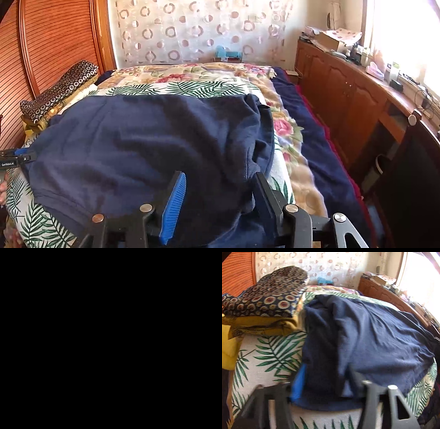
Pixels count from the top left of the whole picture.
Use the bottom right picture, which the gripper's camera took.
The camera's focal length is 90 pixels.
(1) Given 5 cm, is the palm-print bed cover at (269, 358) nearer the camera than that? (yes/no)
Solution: No.
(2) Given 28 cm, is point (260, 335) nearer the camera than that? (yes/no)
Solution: Yes.
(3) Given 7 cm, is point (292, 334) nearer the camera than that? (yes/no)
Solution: No.
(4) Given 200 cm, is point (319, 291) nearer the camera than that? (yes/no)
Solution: Yes.
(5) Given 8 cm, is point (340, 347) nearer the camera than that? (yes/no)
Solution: No.
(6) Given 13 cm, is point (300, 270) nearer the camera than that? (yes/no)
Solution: No.
